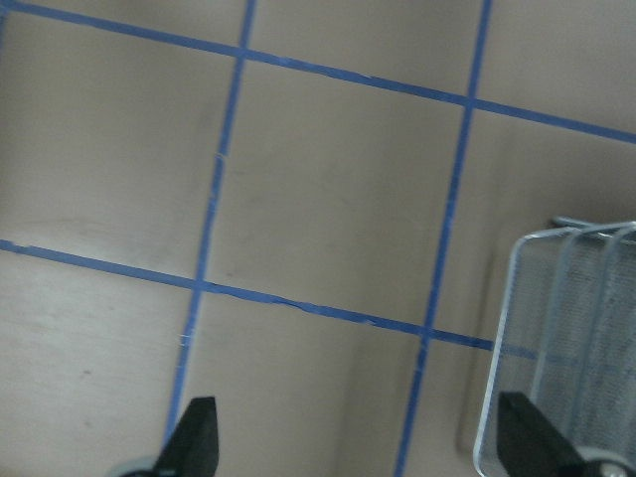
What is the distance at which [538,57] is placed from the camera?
1.559 feet

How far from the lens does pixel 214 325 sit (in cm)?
47.1

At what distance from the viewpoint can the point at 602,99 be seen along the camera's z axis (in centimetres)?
47.7

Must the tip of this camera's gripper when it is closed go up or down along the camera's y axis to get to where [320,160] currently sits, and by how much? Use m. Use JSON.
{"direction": "up", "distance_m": 0.137}

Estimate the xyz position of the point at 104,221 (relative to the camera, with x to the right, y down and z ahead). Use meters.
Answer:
(-0.218, -0.018, 0.468)

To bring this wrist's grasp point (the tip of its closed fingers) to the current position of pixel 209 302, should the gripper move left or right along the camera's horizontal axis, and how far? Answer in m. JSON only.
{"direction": "left", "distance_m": 0.125}

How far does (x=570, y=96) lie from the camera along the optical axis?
0.48m

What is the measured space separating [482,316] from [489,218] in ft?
0.33

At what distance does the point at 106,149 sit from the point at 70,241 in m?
0.10

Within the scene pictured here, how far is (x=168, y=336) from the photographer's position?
1.544ft

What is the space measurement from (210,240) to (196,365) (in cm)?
12.8

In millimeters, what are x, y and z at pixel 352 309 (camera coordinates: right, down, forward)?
(33, 73, 474)

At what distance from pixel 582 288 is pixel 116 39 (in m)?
0.53

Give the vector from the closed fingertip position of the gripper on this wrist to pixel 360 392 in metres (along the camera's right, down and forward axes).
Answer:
(0.030, 0.100, 0.315)

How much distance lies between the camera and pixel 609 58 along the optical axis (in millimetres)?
476

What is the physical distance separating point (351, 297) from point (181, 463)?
36.9 cm

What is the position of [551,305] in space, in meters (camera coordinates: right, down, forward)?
(0.232, 0.067, 0.464)

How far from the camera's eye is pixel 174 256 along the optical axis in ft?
1.54

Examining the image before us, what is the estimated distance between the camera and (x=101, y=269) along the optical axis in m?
0.47

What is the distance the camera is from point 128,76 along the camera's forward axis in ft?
1.53

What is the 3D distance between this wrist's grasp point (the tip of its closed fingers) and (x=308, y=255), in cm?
31.6

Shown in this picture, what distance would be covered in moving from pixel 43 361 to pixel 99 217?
15.8 cm
